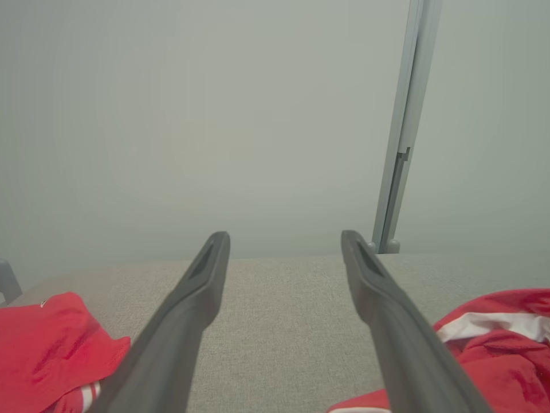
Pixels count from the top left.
Not the pixel distance, the real one: how far is the crumpled garment at pixel (525,356) from the point at (450,99), in inches? Round it. 25 inches
From where this photo was taken, how far away is the point at (91,238), in inches? Round it. 28 inches
